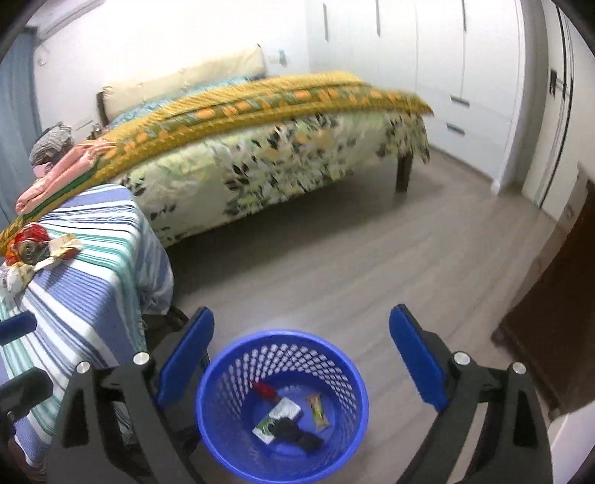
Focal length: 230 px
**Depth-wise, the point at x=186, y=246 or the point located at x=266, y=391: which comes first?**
The point located at x=266, y=391

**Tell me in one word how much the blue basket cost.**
Unknown

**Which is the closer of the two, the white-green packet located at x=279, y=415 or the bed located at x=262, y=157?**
The white-green packet

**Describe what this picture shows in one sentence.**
A bedroom with a floral-covered bed, white cupboards and a striped cloth is seen from above a blue plastic basket holding a few small items, with blue-padded gripper jaws at the edges.

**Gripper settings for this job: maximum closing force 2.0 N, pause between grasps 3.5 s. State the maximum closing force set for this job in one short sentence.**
The maximum closing force is 2.0 N.

